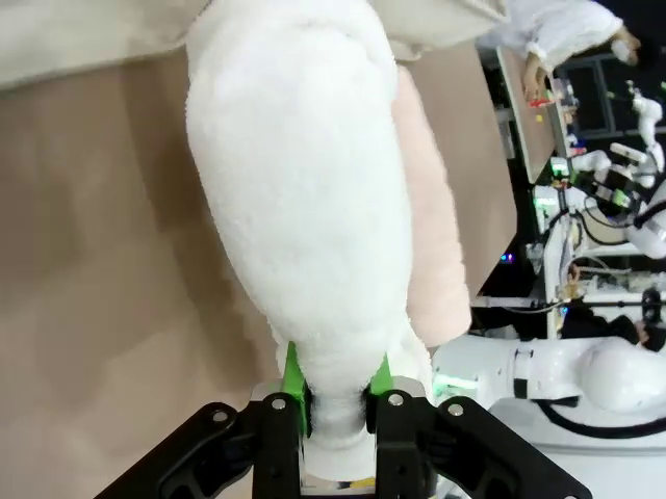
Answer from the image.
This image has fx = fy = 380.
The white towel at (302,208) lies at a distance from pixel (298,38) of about 5.1 centimetres.
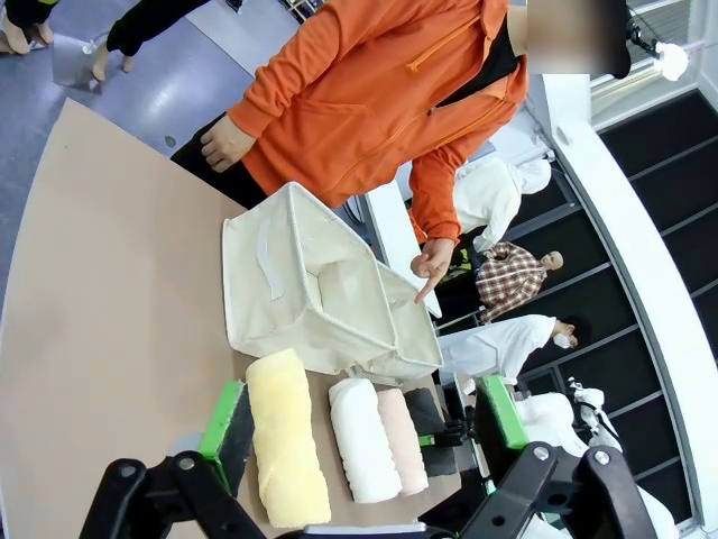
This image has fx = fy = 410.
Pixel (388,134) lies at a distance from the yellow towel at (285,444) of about 56.9 centimetres.
